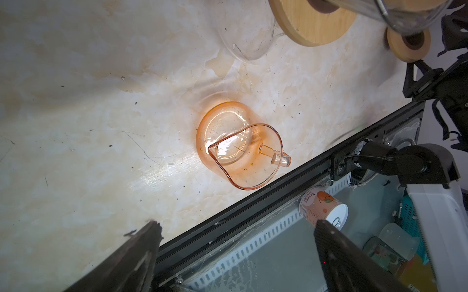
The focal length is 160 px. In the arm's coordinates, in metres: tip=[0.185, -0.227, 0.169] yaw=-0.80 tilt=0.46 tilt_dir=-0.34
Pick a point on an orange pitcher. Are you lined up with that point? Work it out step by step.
Orange pitcher: at (240, 144)
Where the gripper would land: (188, 148)
Error right in the image: about 0.084 m
Error up in the image: about -0.004 m
Image right, in the arm's axes = (cos(yaw), sin(yaw)) = (cos(-0.80), sin(-0.80)) = (0.697, -0.717)
Image up, in the arm's axes = (-sin(yaw), cos(yaw)) = (0.717, 0.697)
Move = error right * image right + error up * image up = 0.084 * (0.697, -0.717) + (-0.004) * (0.717, 0.697) = (0.056, -0.063) m
New position = tip + move = (0.185, -0.227) + (0.056, -0.063) = (0.241, -0.290) m
Distance to move = sqrt(0.056^2 + (-0.063)^2) = 0.084 m
Lined up (within 0.02 m)? 0.084 >= 0.02, so no
